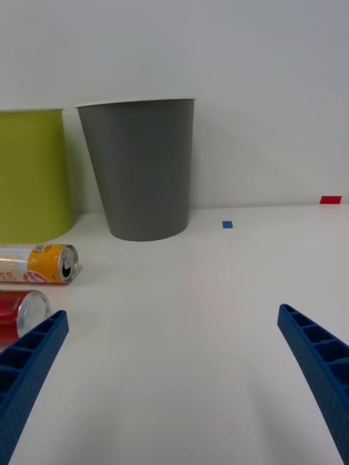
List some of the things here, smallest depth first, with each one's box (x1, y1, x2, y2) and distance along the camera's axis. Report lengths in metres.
red soda can: [0, 291, 50, 344]; 0.266 m
orange soda can: [0, 243, 79, 284]; 0.367 m
dark gray bin: [77, 99, 194, 241]; 0.435 m
yellow-green bin: [0, 110, 72, 243]; 0.496 m

